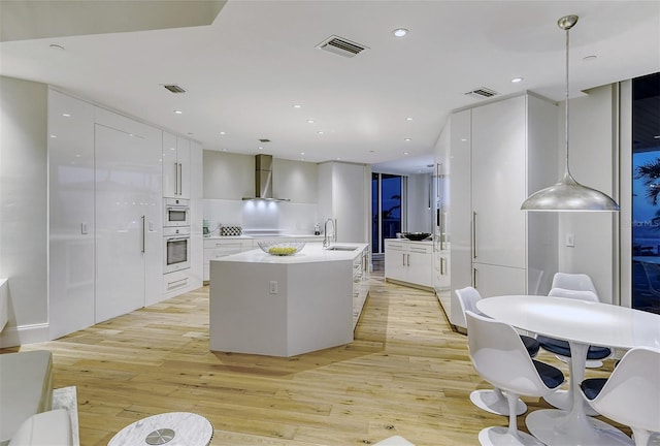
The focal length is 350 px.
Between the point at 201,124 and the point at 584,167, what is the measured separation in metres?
4.73

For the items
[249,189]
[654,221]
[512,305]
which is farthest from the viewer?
[249,189]

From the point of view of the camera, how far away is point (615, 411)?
1.64m

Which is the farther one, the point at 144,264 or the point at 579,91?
the point at 144,264

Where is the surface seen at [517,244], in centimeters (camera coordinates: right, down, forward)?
(190, 21, 352)

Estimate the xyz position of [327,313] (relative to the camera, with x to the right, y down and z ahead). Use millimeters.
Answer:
(-26, 902, 3459)

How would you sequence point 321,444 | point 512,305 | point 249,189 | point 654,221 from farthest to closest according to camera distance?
point 249,189
point 654,221
point 512,305
point 321,444

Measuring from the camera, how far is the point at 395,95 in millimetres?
3625

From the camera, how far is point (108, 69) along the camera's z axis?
3084 millimetres

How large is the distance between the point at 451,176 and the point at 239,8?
299cm

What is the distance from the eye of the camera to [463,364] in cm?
311

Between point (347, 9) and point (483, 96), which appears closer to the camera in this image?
point (347, 9)

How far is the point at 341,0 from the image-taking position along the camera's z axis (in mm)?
2037

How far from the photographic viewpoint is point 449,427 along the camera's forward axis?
7.16 ft

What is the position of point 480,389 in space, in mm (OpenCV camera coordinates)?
(1147, 1273, 2645)

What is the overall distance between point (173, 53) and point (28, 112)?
195 cm

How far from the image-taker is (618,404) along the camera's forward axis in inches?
63.8

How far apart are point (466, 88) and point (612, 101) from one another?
147cm

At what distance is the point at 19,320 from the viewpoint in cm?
348

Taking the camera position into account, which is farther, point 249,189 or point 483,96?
point 249,189

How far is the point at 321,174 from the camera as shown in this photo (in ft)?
26.3

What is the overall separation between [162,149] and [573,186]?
5158mm

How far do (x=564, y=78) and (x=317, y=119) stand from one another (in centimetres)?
268
